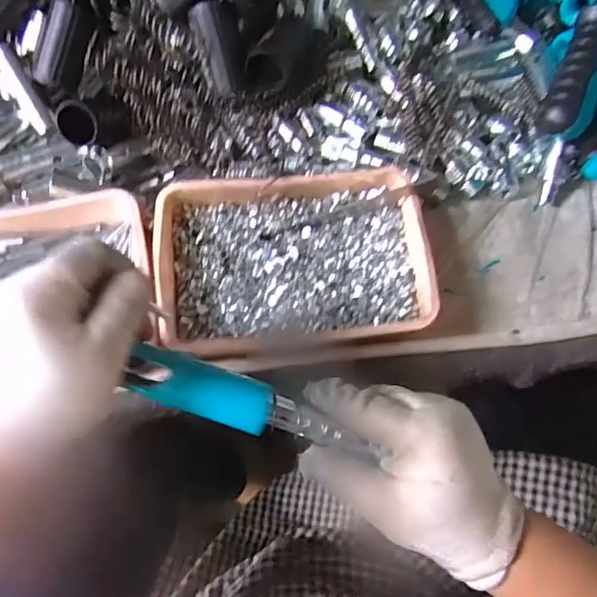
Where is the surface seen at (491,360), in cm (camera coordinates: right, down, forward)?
(15.2, 4.9, 40.8)

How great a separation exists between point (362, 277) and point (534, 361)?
0.15 meters

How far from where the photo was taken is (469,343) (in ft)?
1.33

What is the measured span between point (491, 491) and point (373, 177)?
25.2 cm

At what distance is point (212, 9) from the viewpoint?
38.9 cm

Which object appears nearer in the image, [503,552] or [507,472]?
[503,552]

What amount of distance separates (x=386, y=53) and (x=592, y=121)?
0.585ft

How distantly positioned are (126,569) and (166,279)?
441mm

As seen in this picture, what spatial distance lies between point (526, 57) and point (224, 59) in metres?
0.28

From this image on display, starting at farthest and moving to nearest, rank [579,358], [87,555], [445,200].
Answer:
[87,555], [445,200], [579,358]

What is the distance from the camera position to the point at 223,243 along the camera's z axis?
417mm

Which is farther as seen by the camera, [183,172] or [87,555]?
[87,555]

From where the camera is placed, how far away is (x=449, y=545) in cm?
26.9

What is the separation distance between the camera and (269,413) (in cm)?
29.0

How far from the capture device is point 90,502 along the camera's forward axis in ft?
2.05

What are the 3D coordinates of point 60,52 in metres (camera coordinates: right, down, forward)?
(-0.185, -0.190, 0.416)

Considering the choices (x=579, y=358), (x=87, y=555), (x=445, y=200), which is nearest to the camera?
(x=579, y=358)

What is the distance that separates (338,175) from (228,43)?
0.13 metres

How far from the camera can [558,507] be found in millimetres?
465

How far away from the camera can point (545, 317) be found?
0.42 meters

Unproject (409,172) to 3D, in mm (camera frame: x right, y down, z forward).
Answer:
(93, -105, 445)

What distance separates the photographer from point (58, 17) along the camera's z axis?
0.41 m
